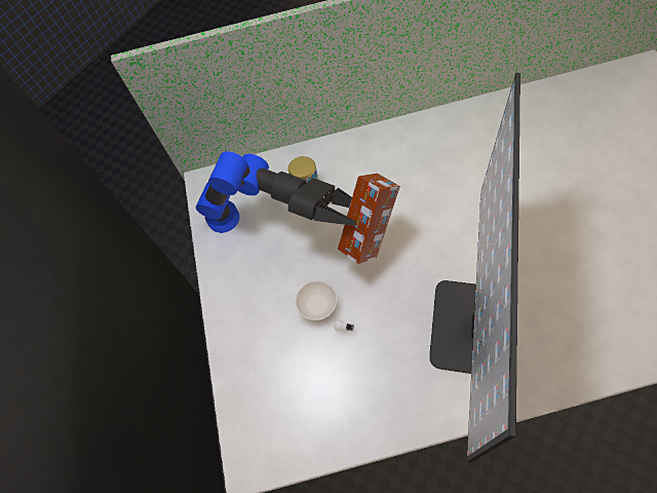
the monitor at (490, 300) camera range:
89.8 cm
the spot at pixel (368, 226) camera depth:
112.9 cm
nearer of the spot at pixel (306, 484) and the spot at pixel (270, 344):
the spot at pixel (270, 344)
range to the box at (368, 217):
112.3 cm
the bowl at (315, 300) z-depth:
126.8 cm
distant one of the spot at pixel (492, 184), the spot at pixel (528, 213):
the spot at pixel (528, 213)
